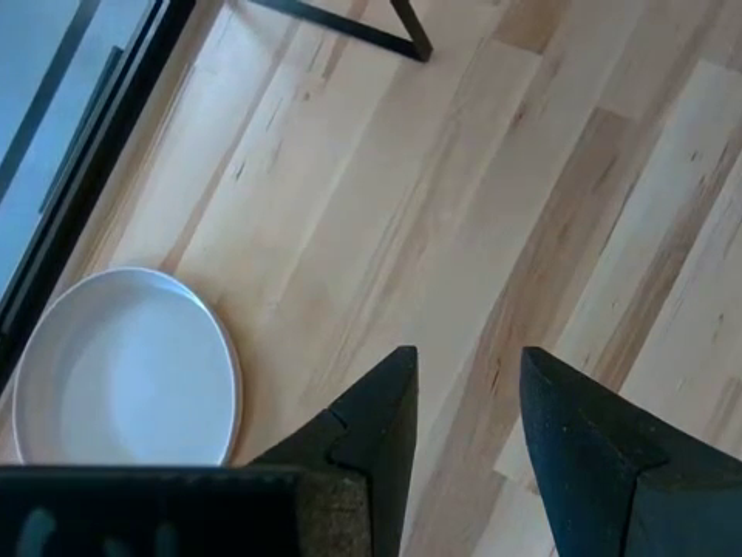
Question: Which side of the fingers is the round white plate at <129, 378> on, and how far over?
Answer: 23.3cm left

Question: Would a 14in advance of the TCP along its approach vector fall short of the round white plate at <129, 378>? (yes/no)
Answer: no

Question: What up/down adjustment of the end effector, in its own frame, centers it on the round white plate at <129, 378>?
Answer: 13.6cm down

